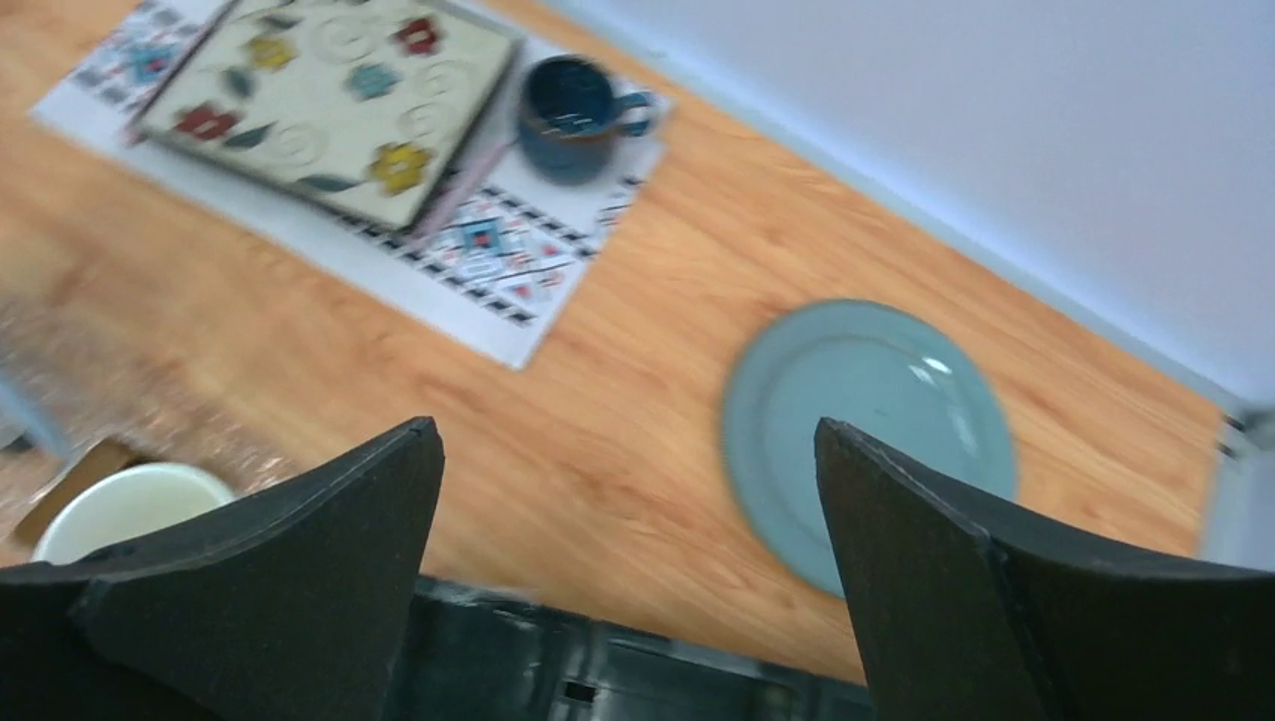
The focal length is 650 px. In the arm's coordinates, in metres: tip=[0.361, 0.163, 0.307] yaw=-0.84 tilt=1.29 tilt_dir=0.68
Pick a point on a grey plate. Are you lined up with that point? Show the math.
Grey plate: pixel (847, 361)
Where the gripper would land if lowered straight down: (549, 563)
Offset right in the picture ≈ 0.216 m
Offset up in the picture ≈ 0.146 m
Picture right, in the arm's axes = (cos(yaw), sin(yaw)) = (cos(-0.84), sin(-0.84)) = (0.667, -0.745)
Picture up, in the arm's axes = (-sin(yaw), cos(yaw)) = (0.745, 0.667)
Move = offset right × picture right + offset up × picture up = 0.216 × (0.667, -0.745) + 0.146 × (0.745, 0.667) = (0.253, -0.064) m
New position = tip + move = (0.361, 0.163) + (0.253, -0.064) = (0.614, 0.099) m
Length of the move = √(0.253² + (-0.064)²) = 0.261 m
Lined up (within 0.02 m)? 0.261 ≥ 0.02, so no
